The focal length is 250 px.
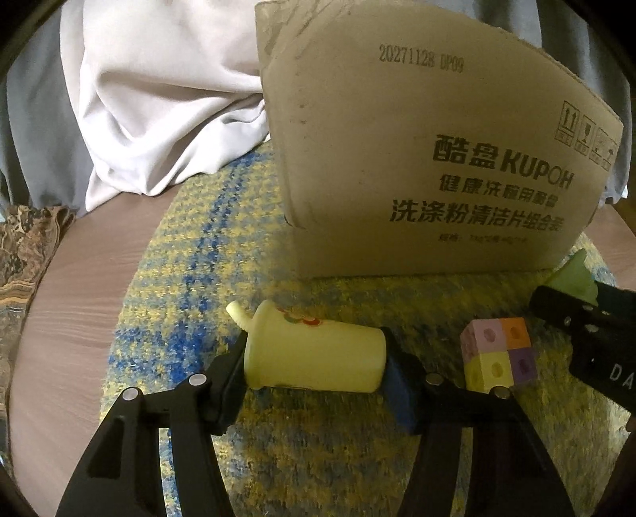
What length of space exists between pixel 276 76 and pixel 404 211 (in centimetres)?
8.2

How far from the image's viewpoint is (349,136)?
8.3 centimetres

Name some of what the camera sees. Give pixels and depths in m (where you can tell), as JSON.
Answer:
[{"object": "round wooden tabletop", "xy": [80, 286]}, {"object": "cardboard box", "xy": [417, 159], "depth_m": 0.087}, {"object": "yellow-blue woven mat", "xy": [191, 278], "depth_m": 0.167}]

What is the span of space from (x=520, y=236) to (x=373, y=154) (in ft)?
0.368

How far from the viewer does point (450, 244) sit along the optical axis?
0.124 meters

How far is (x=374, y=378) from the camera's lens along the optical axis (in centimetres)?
8.9

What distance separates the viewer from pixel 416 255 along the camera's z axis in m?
0.133

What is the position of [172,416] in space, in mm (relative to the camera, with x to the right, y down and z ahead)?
(-42, 44, 54)

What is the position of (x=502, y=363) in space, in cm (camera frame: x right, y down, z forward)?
(9.3, 4.7, 8.8)

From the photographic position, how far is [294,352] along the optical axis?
87mm

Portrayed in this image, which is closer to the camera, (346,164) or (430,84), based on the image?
(430,84)

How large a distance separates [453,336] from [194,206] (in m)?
0.262

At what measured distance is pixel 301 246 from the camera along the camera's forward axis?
0.432ft

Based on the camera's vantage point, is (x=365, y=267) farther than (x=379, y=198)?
Yes

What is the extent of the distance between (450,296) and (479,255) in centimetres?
3.3

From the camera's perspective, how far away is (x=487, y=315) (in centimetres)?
12.5

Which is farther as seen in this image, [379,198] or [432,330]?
[432,330]

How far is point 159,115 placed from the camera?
23.4 cm
